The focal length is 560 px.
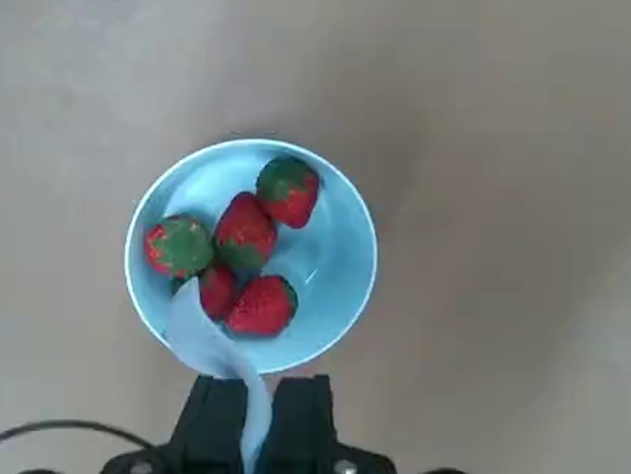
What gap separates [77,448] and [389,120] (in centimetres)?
26.5

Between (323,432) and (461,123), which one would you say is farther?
(461,123)

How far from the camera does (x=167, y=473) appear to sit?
3.89 inches

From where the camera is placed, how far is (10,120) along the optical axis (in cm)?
27.4

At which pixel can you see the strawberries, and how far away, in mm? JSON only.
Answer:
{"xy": [242, 231], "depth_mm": 270}

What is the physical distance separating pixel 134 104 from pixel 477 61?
0.184 m

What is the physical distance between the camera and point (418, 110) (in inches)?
12.03

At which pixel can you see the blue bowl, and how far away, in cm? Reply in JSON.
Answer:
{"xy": [329, 260], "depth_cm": 30.5}

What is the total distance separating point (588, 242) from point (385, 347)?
0.459 feet

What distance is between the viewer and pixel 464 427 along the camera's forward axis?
0.367 meters

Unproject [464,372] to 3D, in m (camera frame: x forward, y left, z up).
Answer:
(0.355, -0.094, -0.085)

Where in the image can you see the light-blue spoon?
[211,334]

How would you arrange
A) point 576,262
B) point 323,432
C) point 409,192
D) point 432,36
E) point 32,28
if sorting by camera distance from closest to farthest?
point 323,432, point 32,28, point 432,36, point 409,192, point 576,262

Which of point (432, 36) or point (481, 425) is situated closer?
point (432, 36)

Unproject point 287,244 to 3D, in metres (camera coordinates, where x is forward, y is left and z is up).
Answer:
(0.306, 0.016, -0.004)

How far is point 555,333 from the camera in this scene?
0.358 meters

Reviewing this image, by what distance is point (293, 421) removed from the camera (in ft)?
0.402

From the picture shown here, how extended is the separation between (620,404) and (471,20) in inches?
10.73

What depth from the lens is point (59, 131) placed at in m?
0.279

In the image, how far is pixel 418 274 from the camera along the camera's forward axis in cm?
33.2
